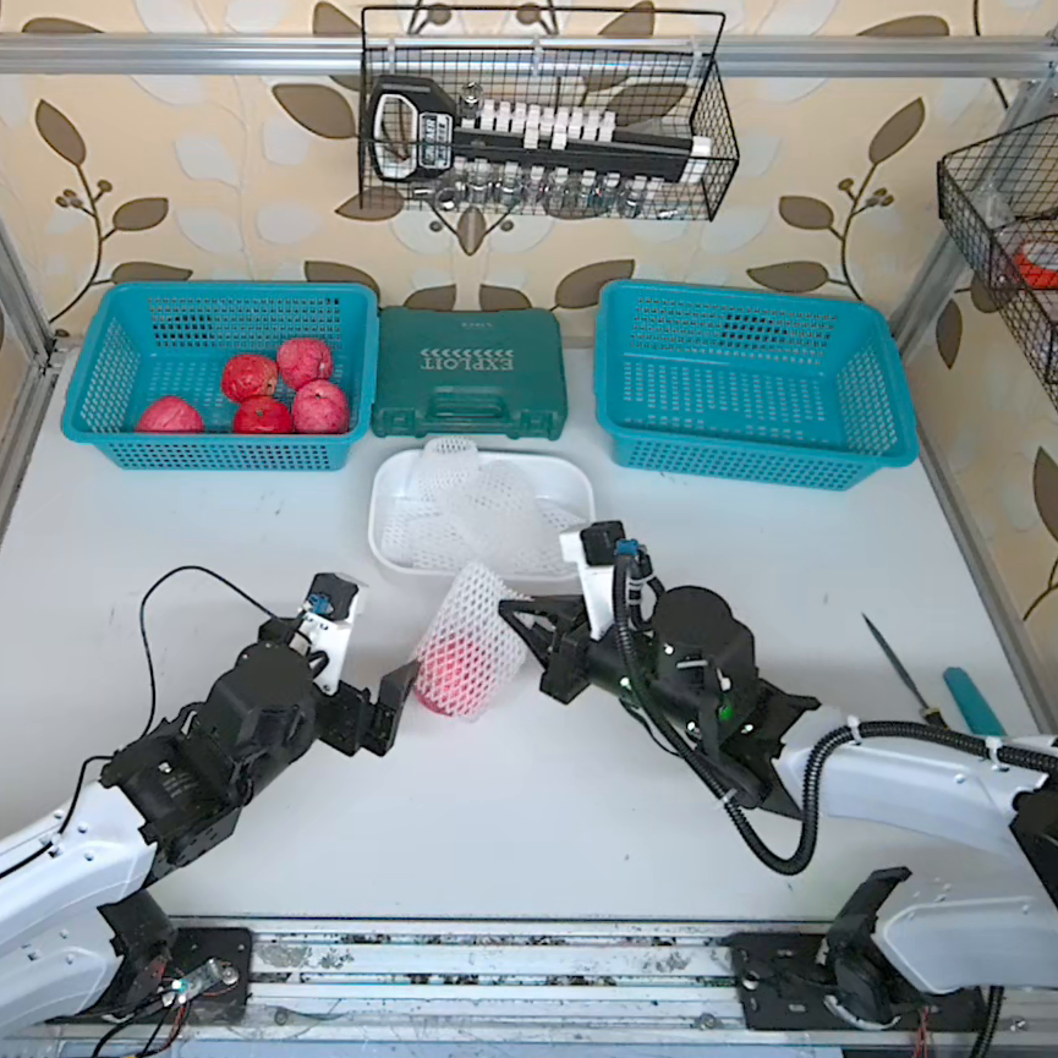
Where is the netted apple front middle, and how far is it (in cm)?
(250, 377), 112.0 cm
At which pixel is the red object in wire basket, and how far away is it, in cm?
(1042, 264), 82.2 cm
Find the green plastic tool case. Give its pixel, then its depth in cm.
(439, 372), 114.0 cm
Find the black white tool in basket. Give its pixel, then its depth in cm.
(478, 151), 87.1 cm
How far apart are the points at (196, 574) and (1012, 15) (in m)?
0.970
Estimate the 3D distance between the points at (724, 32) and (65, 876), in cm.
91.0
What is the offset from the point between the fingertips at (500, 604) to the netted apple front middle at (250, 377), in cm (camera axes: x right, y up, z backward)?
-28.3, 22.6, -29.9
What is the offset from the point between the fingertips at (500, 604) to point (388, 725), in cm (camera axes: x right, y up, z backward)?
-10.0, -8.2, 8.8
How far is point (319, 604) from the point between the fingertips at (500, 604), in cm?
19.7
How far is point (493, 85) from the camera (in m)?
0.951
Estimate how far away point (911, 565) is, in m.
0.996
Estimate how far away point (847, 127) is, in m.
1.025
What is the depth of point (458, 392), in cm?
111.9
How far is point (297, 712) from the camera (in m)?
0.639
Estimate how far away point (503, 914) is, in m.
0.794
